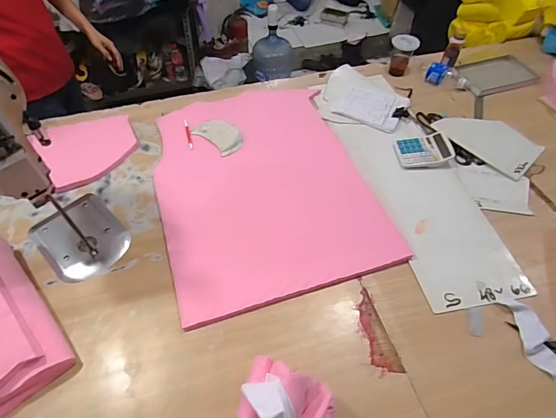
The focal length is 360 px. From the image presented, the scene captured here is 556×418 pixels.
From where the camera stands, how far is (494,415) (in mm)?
698

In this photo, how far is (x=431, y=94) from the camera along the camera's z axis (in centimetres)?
138.3

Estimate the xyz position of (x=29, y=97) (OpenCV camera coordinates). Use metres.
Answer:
(-0.966, -0.432, 1.354)

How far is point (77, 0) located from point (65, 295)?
1843 millimetres

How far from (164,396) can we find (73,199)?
63.1 cm

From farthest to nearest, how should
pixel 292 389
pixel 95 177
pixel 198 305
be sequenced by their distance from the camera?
pixel 95 177
pixel 198 305
pixel 292 389

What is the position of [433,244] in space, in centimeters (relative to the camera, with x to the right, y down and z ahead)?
(39.1, 9.0, 92.2)

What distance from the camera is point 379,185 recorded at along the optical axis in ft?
3.47

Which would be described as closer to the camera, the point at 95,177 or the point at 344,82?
the point at 95,177

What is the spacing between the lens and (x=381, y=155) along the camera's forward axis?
1140 mm

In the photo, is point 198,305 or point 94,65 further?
point 94,65

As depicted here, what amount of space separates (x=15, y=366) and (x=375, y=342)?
731 mm

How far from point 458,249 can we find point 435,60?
0.87 metres

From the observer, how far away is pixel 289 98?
132.1 cm

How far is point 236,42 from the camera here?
258.9 cm

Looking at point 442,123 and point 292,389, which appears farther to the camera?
point 442,123

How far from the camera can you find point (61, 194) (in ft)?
3.31

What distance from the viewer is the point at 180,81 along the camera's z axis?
8.140 feet

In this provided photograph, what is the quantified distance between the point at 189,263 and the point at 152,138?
1.733 ft

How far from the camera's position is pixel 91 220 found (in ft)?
3.11

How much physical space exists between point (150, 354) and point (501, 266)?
84.4 centimetres

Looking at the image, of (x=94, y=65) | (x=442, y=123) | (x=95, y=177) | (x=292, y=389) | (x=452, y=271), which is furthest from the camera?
(x=94, y=65)

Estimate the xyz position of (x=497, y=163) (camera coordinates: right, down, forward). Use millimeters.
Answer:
(660, -133, 1130)
